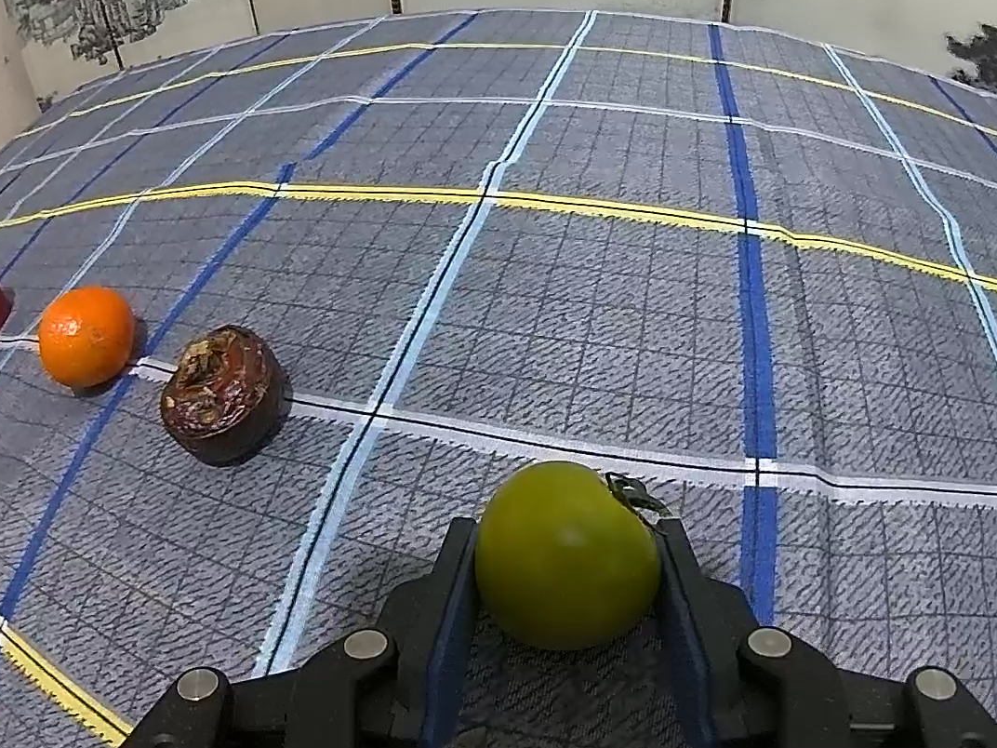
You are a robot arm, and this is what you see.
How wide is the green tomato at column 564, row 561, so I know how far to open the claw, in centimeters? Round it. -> Around 3 centimeters across.
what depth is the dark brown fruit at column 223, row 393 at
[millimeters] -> 134 millimeters.
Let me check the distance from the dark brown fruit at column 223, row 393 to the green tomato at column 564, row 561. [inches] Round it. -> The distance is about 4 inches.
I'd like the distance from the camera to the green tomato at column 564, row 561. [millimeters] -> Roughly 92 millimeters.
